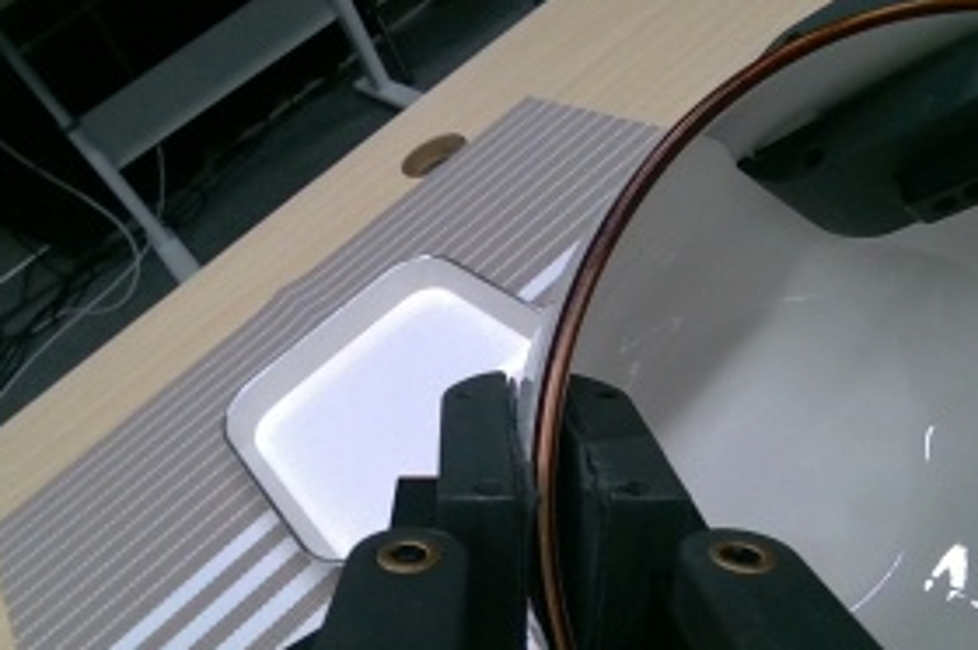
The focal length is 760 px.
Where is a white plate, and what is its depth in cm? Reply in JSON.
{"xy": [333, 414], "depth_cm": 39.3}
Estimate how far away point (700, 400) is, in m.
0.14
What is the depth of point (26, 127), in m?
1.79
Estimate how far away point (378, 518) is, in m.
0.34
